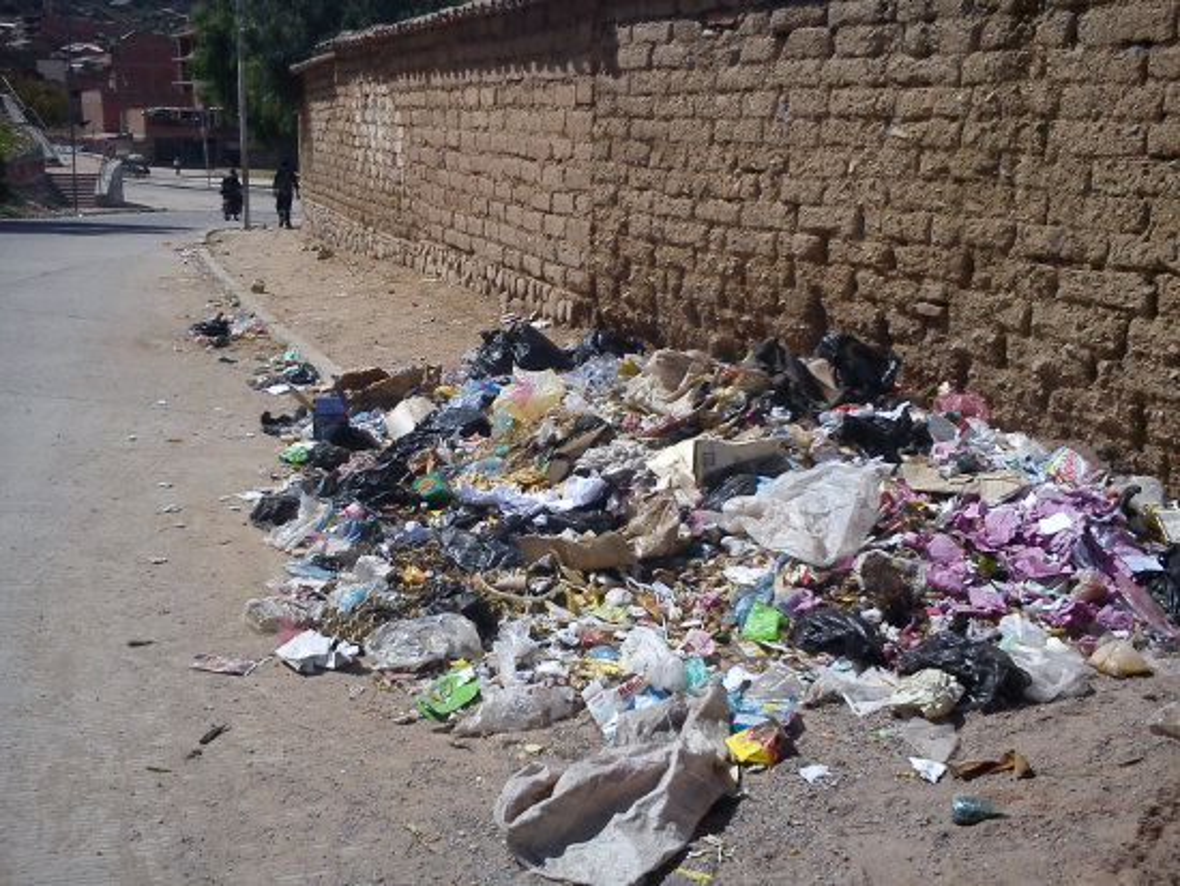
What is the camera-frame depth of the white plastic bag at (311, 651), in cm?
569.1
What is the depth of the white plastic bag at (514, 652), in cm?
558.6
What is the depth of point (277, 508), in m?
7.65
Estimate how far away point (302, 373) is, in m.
11.73
